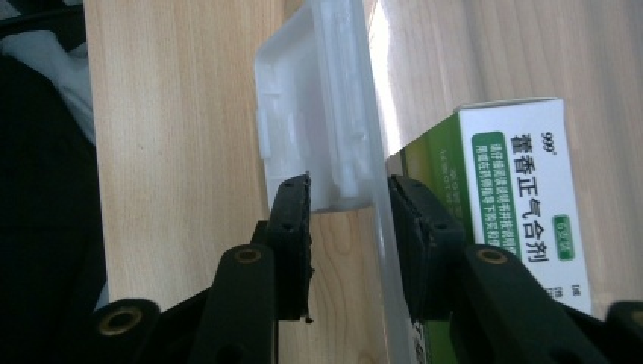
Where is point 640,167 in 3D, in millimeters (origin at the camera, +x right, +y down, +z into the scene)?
(175, -8, 178)

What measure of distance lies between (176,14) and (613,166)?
259 millimetres

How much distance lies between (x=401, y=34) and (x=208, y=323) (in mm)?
183

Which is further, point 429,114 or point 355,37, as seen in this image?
point 429,114

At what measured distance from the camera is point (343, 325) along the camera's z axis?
175 mm

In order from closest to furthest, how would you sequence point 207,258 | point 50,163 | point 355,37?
point 355,37, point 207,258, point 50,163

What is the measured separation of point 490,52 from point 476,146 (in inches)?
5.13

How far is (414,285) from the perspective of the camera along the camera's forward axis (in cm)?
7.9

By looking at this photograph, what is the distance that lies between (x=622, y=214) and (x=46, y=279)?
14.38 inches

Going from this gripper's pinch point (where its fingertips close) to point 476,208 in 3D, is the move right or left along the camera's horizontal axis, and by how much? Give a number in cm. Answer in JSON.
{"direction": "right", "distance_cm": 3.1}

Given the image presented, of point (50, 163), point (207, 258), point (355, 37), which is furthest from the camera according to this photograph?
point (50, 163)

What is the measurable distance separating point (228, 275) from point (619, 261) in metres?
0.210

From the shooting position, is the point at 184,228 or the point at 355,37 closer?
the point at 355,37

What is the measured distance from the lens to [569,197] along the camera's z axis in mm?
83

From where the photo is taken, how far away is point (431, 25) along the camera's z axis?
186mm

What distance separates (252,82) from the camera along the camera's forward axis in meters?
0.186

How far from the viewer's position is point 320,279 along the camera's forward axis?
177mm

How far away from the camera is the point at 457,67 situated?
18.4 cm

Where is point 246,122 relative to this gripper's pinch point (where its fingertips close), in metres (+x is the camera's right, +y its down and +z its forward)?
(-0.050, -0.042, 0.072)

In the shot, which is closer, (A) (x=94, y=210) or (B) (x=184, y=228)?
(B) (x=184, y=228)

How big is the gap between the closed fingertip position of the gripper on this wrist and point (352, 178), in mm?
43

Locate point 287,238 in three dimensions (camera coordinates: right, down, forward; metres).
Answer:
(-0.007, 0.013, 0.074)

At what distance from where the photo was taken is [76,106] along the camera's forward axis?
10.00 inches

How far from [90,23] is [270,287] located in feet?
0.691

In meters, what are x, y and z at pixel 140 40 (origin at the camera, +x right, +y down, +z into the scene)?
(-0.104, -0.082, 0.188)

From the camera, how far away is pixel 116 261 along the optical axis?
0.179m

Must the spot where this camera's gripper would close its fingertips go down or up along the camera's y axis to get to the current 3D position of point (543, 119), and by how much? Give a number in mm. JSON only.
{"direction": "up", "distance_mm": 25}
